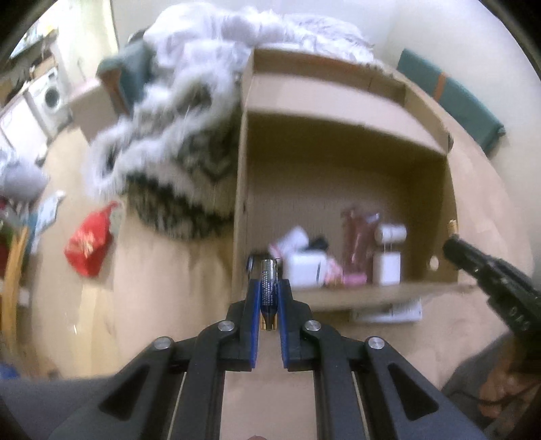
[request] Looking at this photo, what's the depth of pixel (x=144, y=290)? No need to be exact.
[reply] 24 cm.
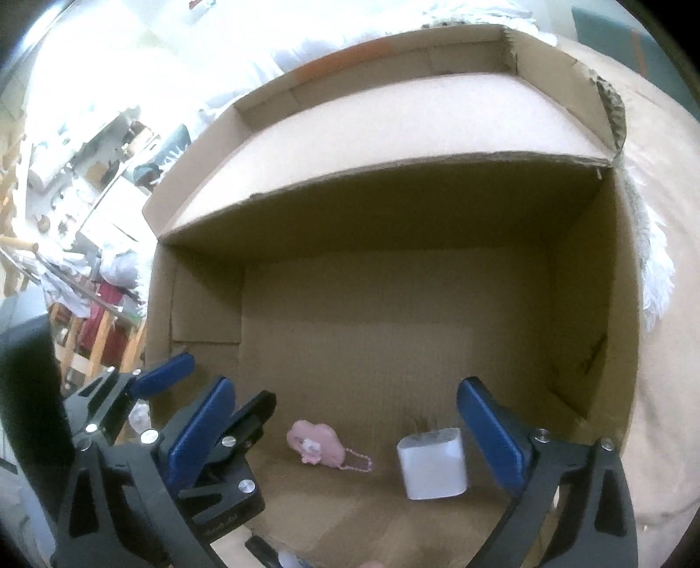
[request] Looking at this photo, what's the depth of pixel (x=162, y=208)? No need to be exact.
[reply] 18 cm.
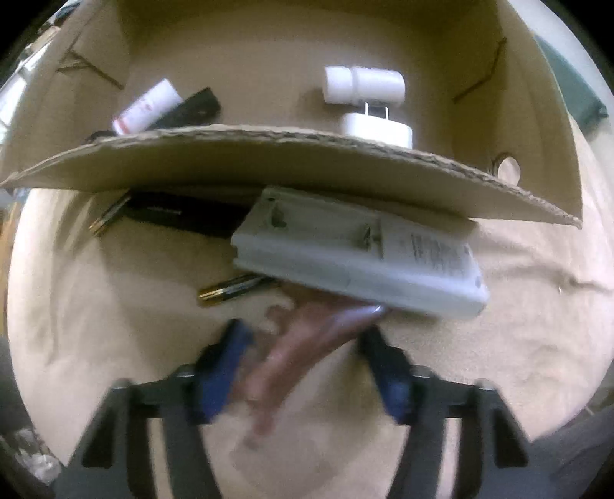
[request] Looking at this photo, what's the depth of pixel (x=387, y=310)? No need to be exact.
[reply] 10 cm.
